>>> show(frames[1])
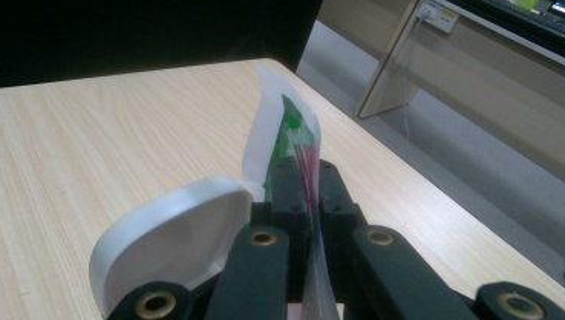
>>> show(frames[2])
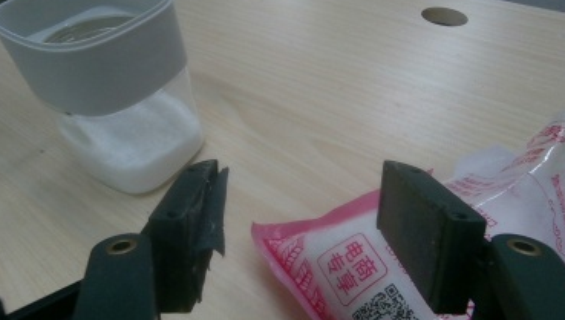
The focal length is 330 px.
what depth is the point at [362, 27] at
Around 37.0 cm
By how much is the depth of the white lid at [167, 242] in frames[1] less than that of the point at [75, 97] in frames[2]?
2.2 cm
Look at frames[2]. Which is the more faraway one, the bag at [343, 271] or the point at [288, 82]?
The point at [288, 82]
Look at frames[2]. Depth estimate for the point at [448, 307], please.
Around 7.3 cm
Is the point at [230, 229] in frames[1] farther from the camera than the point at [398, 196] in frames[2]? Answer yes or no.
Yes
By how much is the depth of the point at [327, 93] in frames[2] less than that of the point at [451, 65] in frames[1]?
125.0 cm
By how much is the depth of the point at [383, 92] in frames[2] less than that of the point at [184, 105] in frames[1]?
17.8 cm
